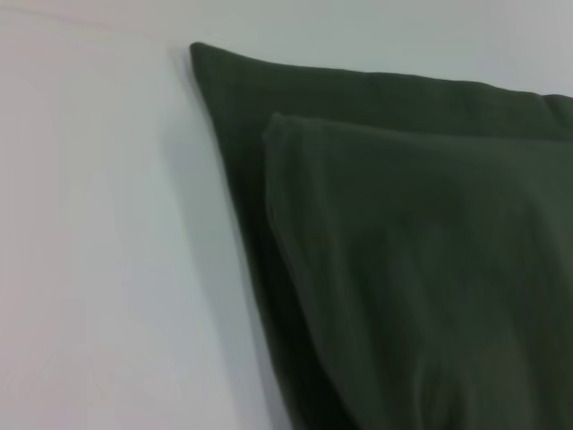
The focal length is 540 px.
distance camera to the point at [417, 255] - 23.5 cm
the point at [305, 209] depth estimate - 23.4 cm
depth reading for the point at [162, 155] - 24.0 cm
distance camera to the point at [288, 372] - 20.8 cm
the point at [417, 255] / the point at [69, 134] distance - 15.6 cm
